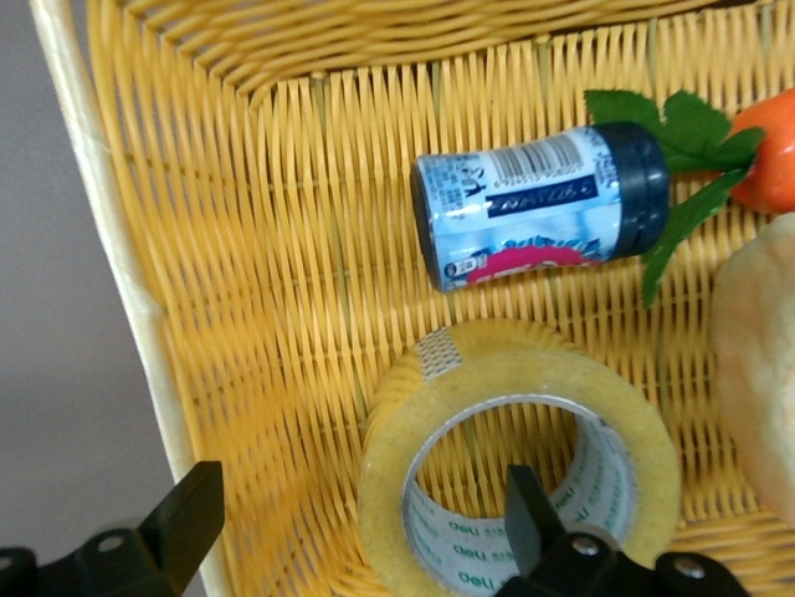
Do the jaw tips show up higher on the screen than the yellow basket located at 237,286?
no
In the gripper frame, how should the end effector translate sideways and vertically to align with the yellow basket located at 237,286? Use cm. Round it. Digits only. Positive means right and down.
-5, -6
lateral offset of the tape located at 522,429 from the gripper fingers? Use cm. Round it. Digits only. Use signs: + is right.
+7
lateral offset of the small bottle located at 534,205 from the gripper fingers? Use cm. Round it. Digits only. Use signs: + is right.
+5
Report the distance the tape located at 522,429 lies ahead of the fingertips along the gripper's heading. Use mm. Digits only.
48
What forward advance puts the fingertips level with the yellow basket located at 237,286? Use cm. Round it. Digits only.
3
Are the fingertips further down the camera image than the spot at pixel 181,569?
no
